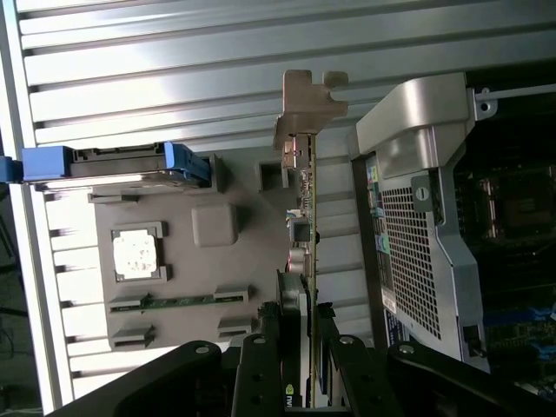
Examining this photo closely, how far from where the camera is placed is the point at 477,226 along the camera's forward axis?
361mm

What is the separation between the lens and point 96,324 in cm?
37.9

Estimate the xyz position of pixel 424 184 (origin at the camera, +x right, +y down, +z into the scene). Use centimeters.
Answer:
(9.8, -1.9, 22.6)

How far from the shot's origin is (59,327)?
0.378m

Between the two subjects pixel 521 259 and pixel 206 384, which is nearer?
pixel 206 384

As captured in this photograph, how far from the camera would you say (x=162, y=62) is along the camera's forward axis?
1.227 feet

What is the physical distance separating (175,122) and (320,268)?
0.227 meters

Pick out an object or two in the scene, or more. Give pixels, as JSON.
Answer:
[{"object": "gpu", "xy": [311, 218]}]

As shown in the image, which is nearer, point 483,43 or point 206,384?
point 206,384

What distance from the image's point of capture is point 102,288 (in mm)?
377

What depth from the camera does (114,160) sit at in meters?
0.221

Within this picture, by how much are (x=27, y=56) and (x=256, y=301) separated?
37.2cm

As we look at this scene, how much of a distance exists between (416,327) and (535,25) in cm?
36.4

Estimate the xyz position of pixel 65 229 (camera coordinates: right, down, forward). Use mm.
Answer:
(-235, 19, 377)

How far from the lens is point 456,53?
378 millimetres

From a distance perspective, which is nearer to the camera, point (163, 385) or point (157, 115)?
point (163, 385)

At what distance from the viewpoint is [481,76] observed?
208 millimetres

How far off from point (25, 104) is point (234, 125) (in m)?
0.233
